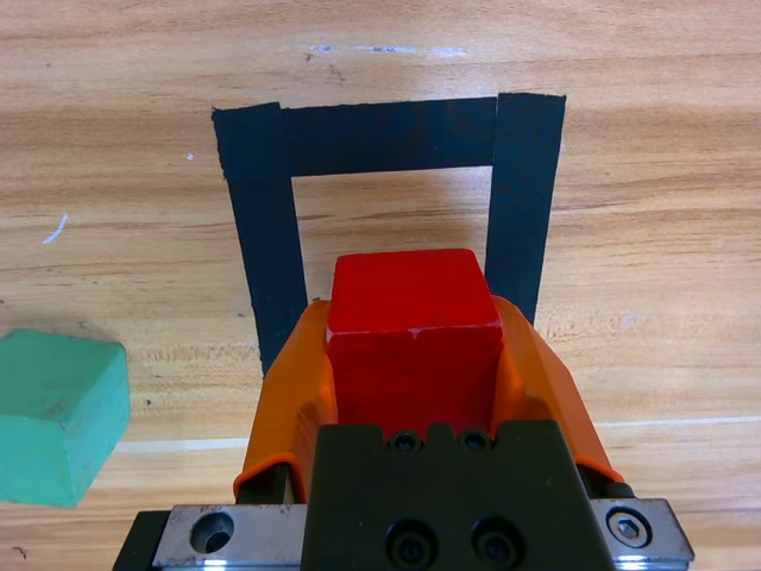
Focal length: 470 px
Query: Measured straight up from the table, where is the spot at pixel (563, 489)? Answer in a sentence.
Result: It's 9.8cm up.
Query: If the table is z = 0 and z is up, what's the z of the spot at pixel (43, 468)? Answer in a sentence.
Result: Its height is 4.1cm.
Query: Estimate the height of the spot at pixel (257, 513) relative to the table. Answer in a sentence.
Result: It's 9.4cm up.
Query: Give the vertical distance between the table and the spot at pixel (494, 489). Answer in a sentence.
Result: It's 9.8cm up.
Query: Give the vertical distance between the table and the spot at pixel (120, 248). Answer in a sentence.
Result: It's 0.0cm up.
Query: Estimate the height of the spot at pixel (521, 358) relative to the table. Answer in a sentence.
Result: Its height is 5.6cm.
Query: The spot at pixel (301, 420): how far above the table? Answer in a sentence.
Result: It's 7.2cm up.
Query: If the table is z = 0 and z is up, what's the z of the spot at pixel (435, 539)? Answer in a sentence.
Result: Its height is 10.5cm.
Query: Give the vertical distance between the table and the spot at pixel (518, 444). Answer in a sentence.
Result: It's 8.9cm up.
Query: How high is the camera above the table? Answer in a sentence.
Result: It's 14.4cm up.
